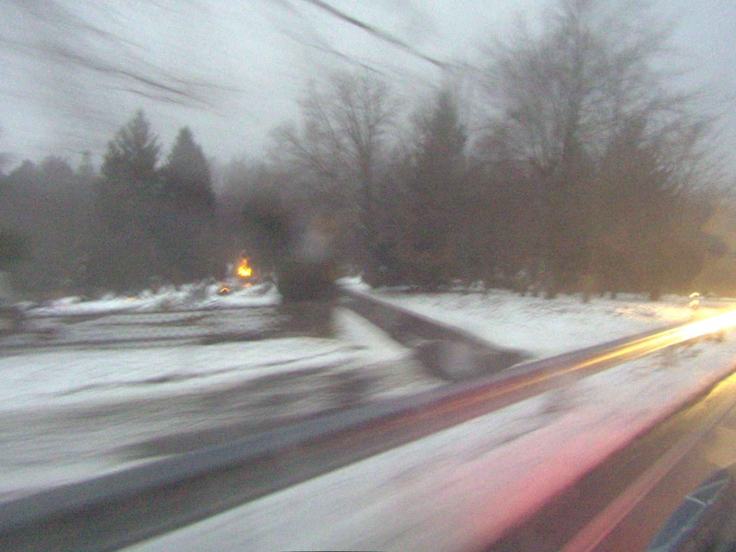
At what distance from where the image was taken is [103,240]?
161ft

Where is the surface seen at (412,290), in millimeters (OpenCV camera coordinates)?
(3373, 1015, 35218)

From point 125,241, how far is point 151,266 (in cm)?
504

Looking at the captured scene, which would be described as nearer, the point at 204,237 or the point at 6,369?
the point at 6,369

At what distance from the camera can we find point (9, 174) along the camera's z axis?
437cm

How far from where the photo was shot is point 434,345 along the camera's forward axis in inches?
491

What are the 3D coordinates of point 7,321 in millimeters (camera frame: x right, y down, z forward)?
(-8334, 1014, 9970)

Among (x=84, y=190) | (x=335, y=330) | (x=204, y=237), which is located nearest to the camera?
(x=84, y=190)

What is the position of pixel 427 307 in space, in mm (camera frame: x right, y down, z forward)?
(2826, 1460, 22284)

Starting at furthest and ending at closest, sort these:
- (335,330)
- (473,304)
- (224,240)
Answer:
(224,240) > (473,304) > (335,330)

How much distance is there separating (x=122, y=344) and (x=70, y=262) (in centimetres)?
4466

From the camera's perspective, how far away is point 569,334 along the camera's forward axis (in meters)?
14.9

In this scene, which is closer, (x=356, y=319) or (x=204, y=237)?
(x=356, y=319)

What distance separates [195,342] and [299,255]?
4.69 m

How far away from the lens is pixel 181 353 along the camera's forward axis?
1068 cm

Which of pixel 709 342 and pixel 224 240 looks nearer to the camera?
pixel 709 342

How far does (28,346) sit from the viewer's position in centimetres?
1014

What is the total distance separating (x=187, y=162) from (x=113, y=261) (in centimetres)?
5038

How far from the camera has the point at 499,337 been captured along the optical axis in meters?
13.7

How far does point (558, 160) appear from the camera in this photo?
74.8 feet

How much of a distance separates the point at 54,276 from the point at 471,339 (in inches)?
2206

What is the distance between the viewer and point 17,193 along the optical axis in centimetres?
468

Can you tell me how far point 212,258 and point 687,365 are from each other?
242 ft
